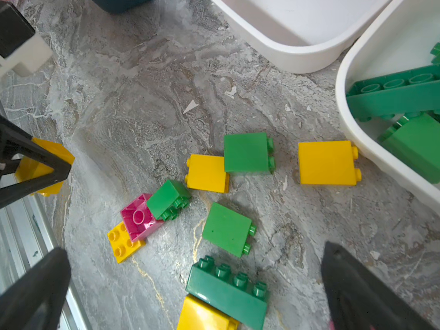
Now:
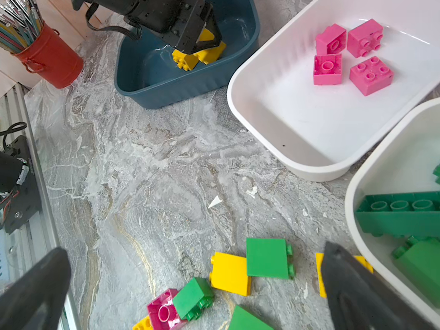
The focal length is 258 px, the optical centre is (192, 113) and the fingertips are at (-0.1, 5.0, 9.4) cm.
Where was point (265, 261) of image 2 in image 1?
[244, 156]
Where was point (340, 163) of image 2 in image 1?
[331, 41]
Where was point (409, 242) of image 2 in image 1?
[399, 123]
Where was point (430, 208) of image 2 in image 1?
[430, 80]
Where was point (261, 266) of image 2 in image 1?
[240, 161]
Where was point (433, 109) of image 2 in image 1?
out of view
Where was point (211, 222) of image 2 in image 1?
[187, 127]
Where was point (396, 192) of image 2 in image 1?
[390, 73]
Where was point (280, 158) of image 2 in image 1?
[263, 41]
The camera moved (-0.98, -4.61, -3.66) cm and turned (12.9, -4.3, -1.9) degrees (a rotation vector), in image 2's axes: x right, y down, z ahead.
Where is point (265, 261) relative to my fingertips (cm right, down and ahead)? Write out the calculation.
Match in image 1: (244, 156)
Lens distortion: small, but non-square pixels can throw off triangulation
Depth by eye ≈ 24.6 cm
Right of the camera ≈ 7.0 cm
Down from the camera ≈ 13.3 cm
From the fingertips = (right, down, depth) − fingertips = (7.0, 13.3, 24.6) − (-0.1, 5.0, 9.4) = (7.1, 8.3, 15.2) cm
Between the fingers? no
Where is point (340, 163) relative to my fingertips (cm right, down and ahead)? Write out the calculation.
Match in image 1: (331, 41)
Lens distortion: small, but non-square pixels can throw off triangulation
Depth by eye ≈ 22.5 cm
Right of the camera ≈ 13.1 cm
Down from the camera ≈ 4.1 cm
From the fingertips = (right, down, depth) − fingertips = (13.1, 4.1, 22.5) − (-0.1, 5.0, 9.4) = (13.2, -0.9, 13.1) cm
Between the fingers? no
